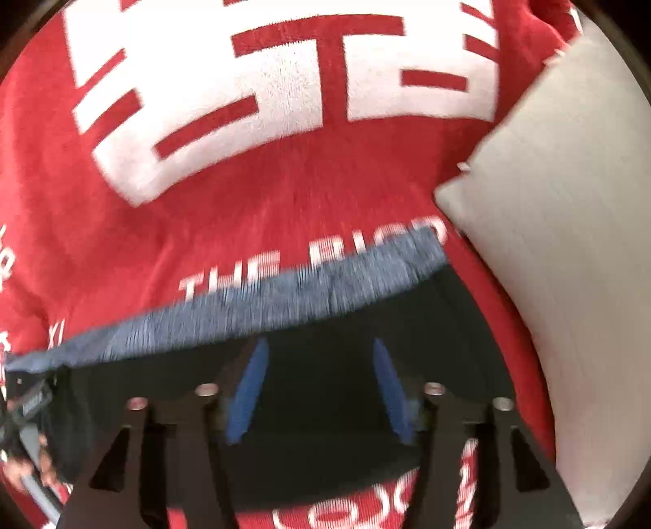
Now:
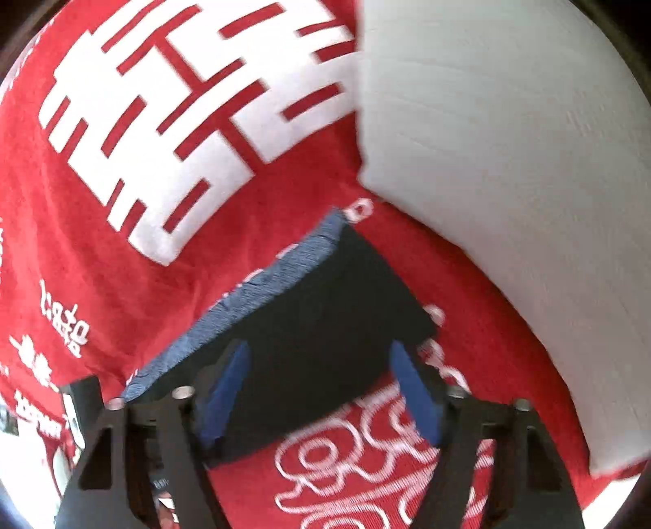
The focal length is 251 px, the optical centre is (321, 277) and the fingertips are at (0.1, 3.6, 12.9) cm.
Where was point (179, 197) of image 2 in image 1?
[201, 109]
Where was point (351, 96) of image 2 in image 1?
[471, 103]
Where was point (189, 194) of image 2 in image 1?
[219, 110]
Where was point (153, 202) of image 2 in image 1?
[155, 102]
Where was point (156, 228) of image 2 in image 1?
[142, 145]
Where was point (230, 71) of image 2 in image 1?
out of view
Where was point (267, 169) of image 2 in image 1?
[343, 126]
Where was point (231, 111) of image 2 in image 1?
[349, 28]
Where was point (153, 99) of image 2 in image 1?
out of view
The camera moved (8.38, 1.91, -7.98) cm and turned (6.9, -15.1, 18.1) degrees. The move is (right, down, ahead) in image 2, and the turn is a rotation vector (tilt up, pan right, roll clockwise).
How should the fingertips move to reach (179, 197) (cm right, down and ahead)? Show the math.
In image 1: (201, 109)
Lens distortion: noticeable, but triangulation still works here
With the camera's turn undone = (201, 109) rotated by (-6.9, 15.1, -18.1) degrees = (245, 191)
Shift in x = 245 - 179 = 66 px
Pixels from centre = 245 - 321 = -76 px
Depth = (focal length * move right - pixels from centre * move ahead) / shift = (251 * 8.38 - (-76) * (-7.98)) / 66 = (2103.38 - 606.48) / 66 = 1496.9 / 66 = 22.7 cm
Right of the camera ~ -15.2 cm
Down from the camera ~ -8.5 cm
Offset = (right, down, depth) - fingertips = (-15.2, -8.5, 22.7) - (0.1, 3.6, 12.9) = (-15.3, -12.1, 9.8) cm
Would the fingertips close on that exact spot? no
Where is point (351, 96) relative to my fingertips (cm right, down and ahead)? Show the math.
In image 1: (471, 103)
Lens distortion: too large to triangulate
Depth ~ 20.7 cm
Right of the camera ~ 3.1 cm
Down from the camera ~ -18.6 cm
Offset = (right, down, depth) - fingertips = (3.1, -18.6, 20.7) - (0.1, 3.6, 12.9) = (3.0, -22.2, 7.8) cm
Would the fingertips close on that exact spot? no
